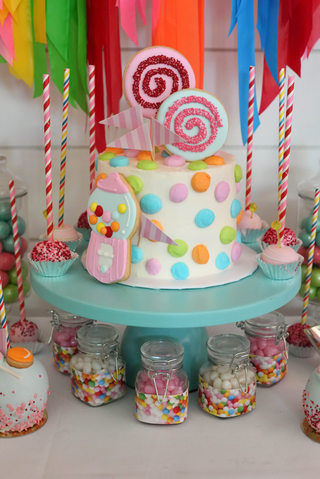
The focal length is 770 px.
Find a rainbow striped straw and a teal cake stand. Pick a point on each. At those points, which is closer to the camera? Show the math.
Rainbow striped straw: at (63, 145), depth ~ 90.6 cm
Teal cake stand: at (165, 309), depth ~ 77.1 cm
Comparison: 77.1 < 90.6
Closer: teal cake stand
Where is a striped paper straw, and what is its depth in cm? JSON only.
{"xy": [48, 159], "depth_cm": 84.1}
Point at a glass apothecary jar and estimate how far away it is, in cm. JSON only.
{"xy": [162, 384], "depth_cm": 82.0}
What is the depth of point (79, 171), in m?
1.119
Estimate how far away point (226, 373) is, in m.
0.836
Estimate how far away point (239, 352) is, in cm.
84.0
